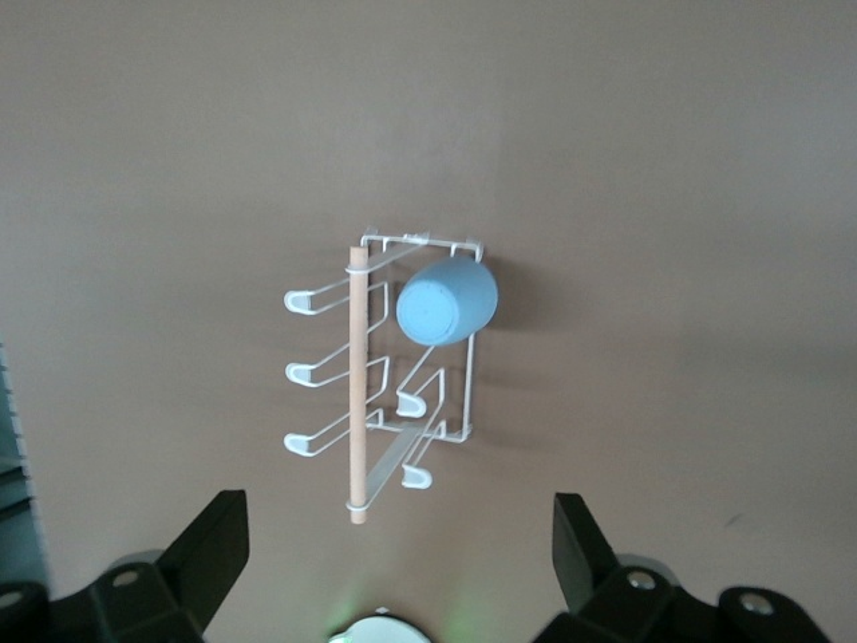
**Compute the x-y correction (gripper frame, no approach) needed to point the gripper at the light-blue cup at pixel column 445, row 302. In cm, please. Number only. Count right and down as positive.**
[2.0, -6.0]

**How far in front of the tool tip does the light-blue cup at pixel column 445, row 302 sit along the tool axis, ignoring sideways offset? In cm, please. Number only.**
24.8

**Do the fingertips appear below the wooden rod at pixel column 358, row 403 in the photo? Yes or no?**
Yes.

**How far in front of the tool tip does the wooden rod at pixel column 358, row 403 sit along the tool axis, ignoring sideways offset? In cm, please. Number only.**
27.0

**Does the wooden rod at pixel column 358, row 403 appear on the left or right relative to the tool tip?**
left

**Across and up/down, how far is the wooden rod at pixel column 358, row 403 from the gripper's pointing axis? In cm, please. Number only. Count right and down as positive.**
[-5.3, 2.6]

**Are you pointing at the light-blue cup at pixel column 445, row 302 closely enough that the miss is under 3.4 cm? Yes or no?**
No.

